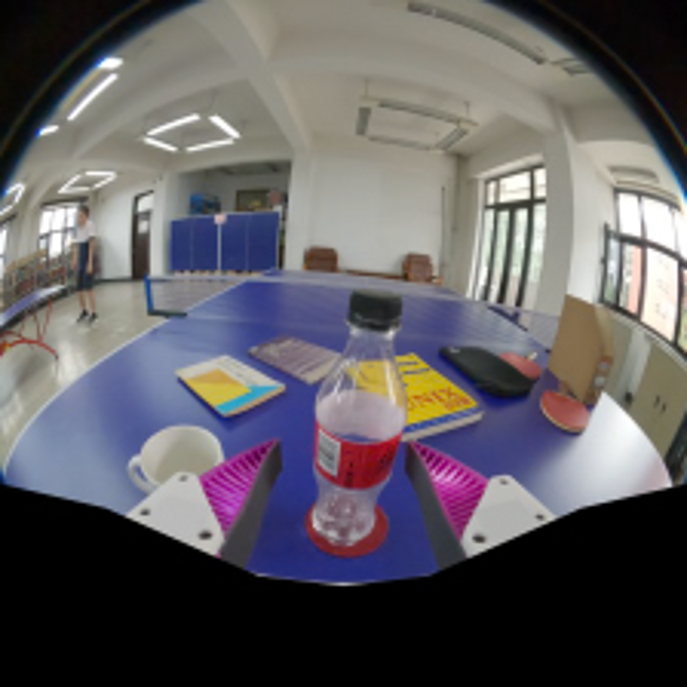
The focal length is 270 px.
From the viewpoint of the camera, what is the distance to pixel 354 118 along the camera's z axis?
12.333ft

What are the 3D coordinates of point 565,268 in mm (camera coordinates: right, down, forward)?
(2450, -821, 2080)

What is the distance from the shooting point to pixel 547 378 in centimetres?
62.4

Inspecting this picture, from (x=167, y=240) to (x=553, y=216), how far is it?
827.9 cm

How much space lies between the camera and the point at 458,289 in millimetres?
5958

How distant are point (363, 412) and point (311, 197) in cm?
629.5

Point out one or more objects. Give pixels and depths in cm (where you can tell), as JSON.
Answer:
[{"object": "white cup", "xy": [173, 452], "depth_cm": 22.6}, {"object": "pale booklet", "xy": [299, 360], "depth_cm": 60.1}, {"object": "round red coaster", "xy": [348, 550], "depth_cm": 20.9}, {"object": "yellow book", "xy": [433, 387], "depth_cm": 50.9}, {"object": "blue table", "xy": [185, 332], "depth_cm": 70.4}, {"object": "clear plastic water bottle", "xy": [357, 415]}]

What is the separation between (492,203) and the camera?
438.7 cm

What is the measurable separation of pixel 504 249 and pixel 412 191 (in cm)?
251.7

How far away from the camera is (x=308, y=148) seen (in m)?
4.44

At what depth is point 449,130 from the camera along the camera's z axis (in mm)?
3647

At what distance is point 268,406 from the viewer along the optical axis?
0.44m

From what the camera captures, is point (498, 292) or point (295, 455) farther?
point (498, 292)

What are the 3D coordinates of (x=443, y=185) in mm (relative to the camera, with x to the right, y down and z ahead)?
(2354, -3728, 5250)

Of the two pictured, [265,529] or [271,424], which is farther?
[271,424]

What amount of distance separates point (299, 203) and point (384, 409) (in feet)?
19.43

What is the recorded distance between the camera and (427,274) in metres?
5.77

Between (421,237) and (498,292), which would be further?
(421,237)
